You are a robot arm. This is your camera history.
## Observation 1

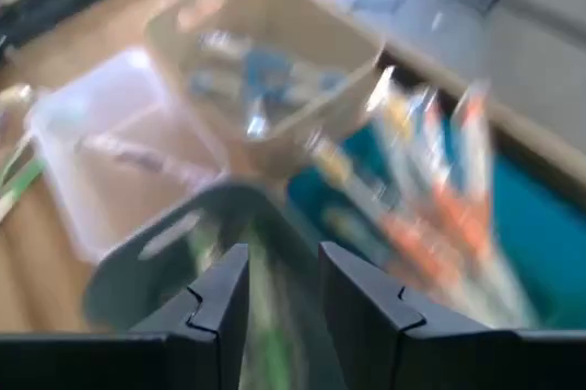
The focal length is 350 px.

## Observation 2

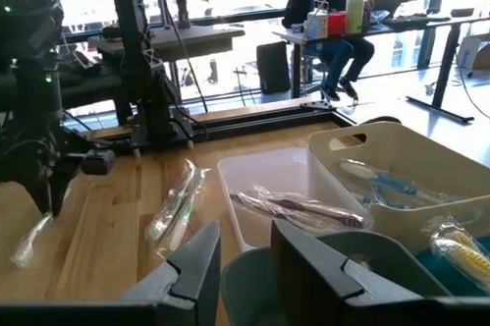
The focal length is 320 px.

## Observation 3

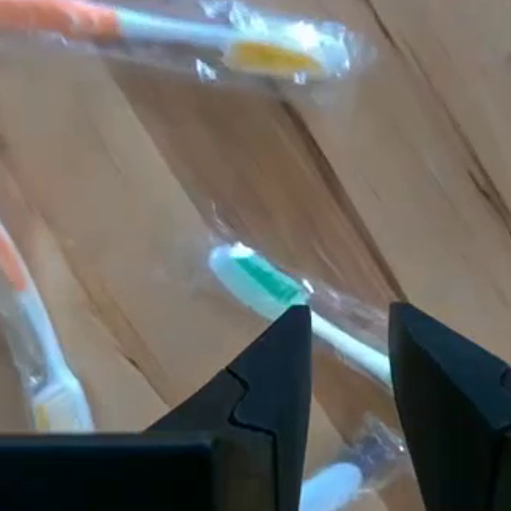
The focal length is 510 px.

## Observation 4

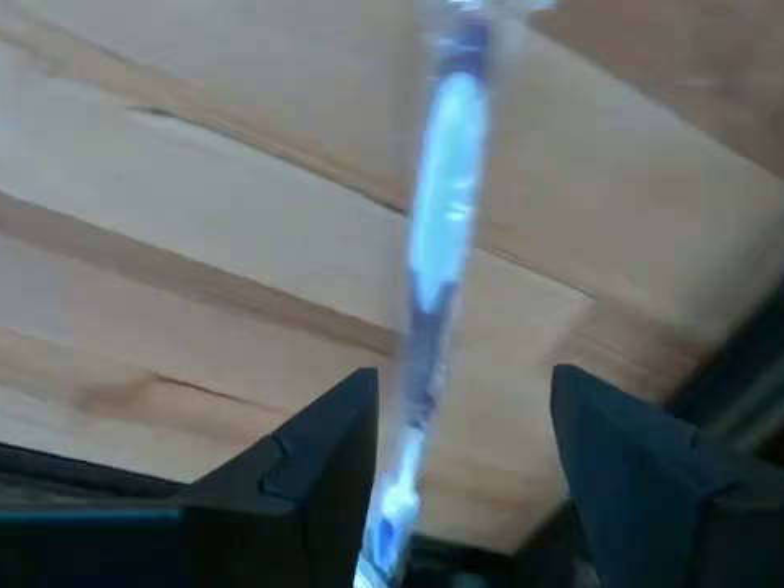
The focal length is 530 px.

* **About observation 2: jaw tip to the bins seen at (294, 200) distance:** 289 mm.
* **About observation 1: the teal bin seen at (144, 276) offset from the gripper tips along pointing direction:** 125 mm.
